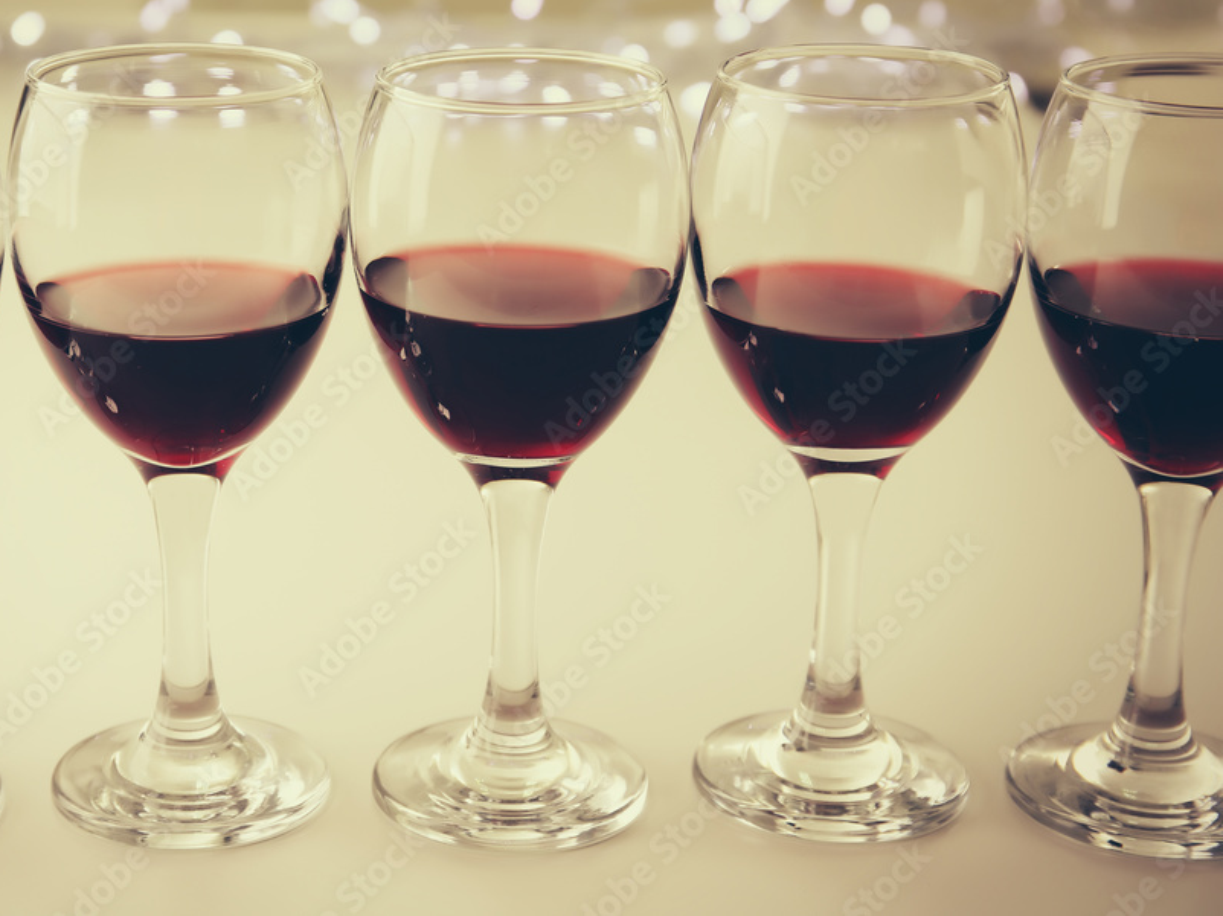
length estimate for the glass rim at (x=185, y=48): 63 mm
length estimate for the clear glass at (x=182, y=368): 167 mm
